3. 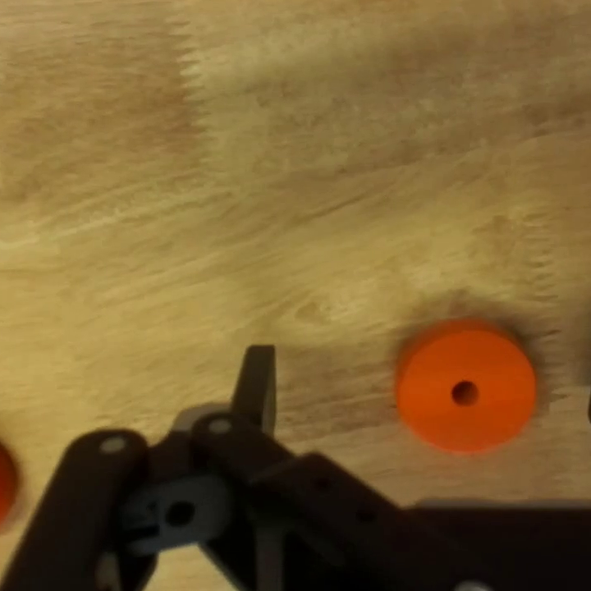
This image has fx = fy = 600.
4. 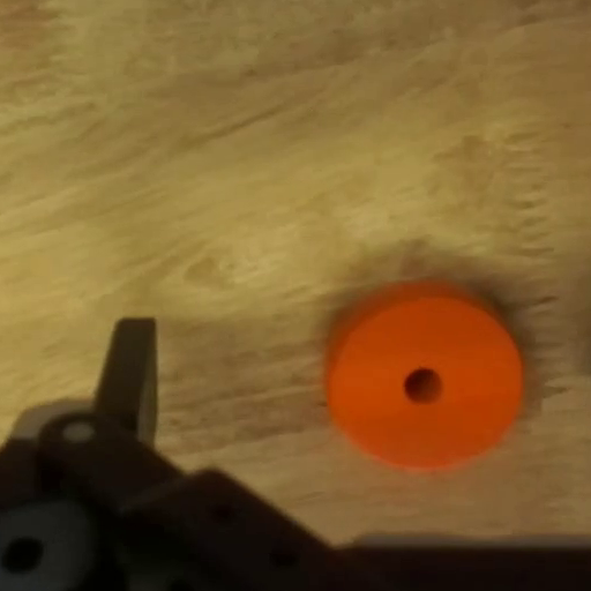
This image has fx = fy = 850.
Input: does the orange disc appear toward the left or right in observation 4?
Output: Right.
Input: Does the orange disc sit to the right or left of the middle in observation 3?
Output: Right.
